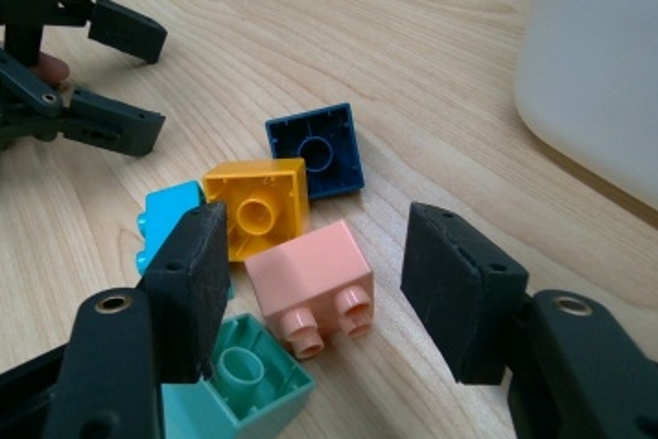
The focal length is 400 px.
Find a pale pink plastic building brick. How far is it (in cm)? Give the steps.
Pixel: (310, 273)
Edges: (264, 313), (370, 270)
Apparent size = sqrt((370 - 264)^2 + (313 - 270)^2) = 114 px
Real size ≈ 3.0 cm
Depth = focal length * real size / apparent size = 400 * 3.0 / 114 = 10.5 cm
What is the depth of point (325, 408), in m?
0.118
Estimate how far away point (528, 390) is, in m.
0.069
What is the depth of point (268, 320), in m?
0.107
